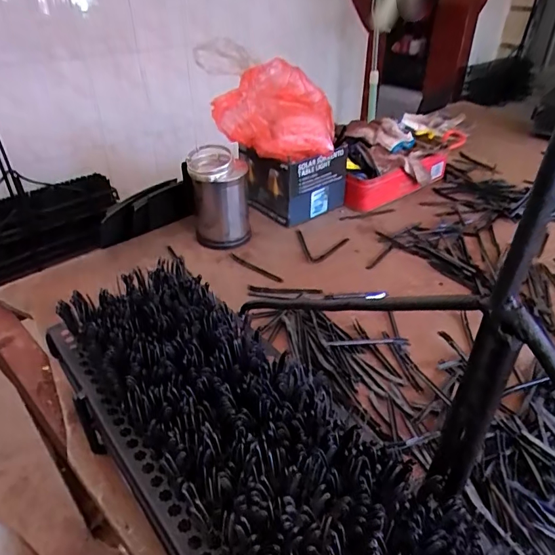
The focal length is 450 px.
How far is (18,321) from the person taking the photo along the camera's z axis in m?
0.555

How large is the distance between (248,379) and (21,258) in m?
1.357

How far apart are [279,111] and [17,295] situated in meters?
0.436

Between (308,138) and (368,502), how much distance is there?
55.3 centimetres

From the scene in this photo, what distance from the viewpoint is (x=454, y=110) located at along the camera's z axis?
3.480 ft

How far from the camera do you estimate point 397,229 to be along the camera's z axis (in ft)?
2.392

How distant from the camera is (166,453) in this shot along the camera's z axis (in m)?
0.274

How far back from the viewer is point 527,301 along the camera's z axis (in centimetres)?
57.2

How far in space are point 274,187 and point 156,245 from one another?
7.87 inches

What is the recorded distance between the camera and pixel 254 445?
0.906ft

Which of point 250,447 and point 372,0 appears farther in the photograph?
point 372,0

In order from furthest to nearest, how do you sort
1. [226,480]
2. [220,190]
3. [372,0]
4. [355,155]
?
[372,0] → [355,155] → [220,190] → [226,480]

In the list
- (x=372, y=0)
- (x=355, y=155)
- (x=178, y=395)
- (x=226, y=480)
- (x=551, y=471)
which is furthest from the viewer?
(x=372, y=0)

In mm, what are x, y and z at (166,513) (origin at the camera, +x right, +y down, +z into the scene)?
(-68, 145, 280)

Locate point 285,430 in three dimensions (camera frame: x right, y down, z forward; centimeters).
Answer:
(0.5, 9.6, 28.5)

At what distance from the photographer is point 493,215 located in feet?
2.378

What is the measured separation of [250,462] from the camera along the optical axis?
26.8cm

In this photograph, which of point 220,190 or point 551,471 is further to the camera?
point 220,190

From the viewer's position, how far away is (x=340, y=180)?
748 millimetres

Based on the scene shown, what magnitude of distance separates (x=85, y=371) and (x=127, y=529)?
12.4 centimetres

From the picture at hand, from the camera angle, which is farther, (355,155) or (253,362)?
(355,155)

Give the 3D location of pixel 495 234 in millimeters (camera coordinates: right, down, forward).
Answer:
(329, -65, 685)

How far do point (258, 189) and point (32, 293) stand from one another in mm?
356
